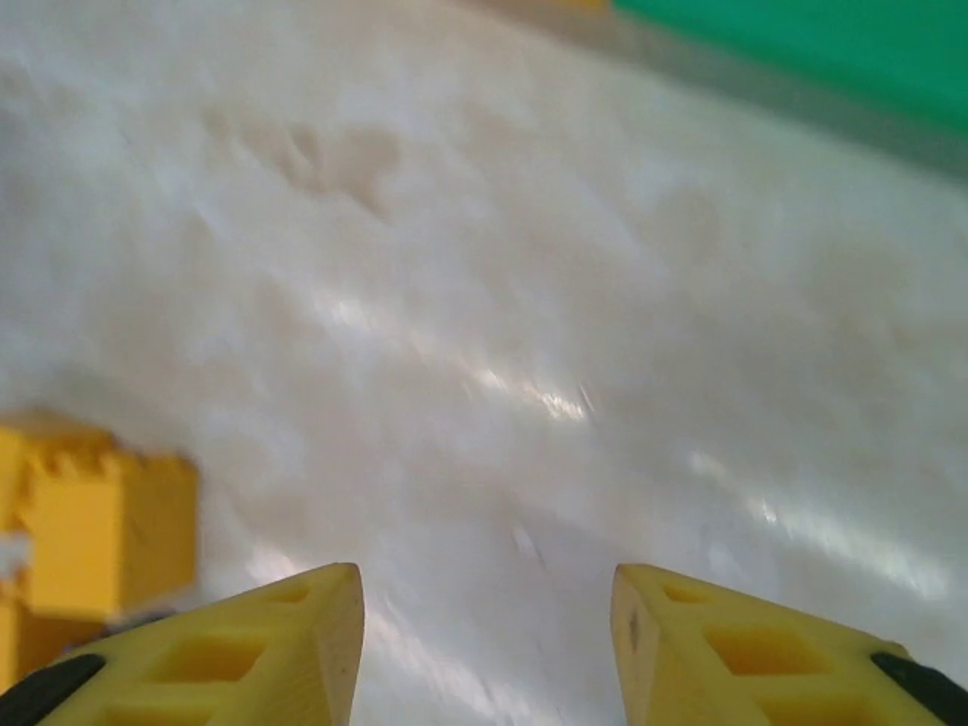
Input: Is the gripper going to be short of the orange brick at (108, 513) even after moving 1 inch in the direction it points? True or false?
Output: True
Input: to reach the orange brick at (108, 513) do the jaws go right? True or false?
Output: False
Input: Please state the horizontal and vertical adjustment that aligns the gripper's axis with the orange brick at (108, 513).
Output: Left: 10.5 cm and down: 3.5 cm
